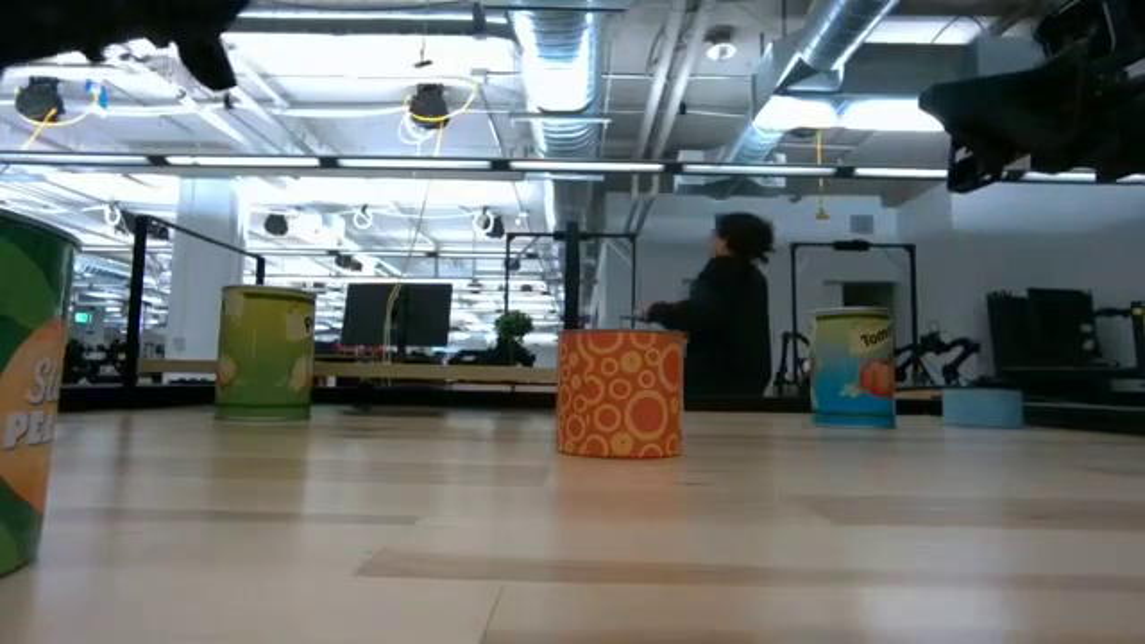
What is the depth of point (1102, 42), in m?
0.36
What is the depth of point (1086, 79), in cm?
32.9
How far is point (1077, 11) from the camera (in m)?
0.37
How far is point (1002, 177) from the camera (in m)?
0.42
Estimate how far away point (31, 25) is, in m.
0.37
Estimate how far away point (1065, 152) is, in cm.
37.4
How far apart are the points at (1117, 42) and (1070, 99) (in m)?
0.06
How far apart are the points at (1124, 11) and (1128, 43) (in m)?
0.02
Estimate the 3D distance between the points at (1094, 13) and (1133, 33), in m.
0.03
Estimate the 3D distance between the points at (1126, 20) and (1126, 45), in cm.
1.5
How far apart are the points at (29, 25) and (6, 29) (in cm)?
1.3
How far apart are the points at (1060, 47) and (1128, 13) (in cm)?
4.0
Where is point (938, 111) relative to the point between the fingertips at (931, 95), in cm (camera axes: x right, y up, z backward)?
0.8, -0.8, -0.5
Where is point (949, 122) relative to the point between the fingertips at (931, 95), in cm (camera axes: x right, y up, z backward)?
1.5, -1.5, -0.6
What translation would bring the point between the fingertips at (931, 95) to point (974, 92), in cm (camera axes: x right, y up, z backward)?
1.7, -0.3, 1.4
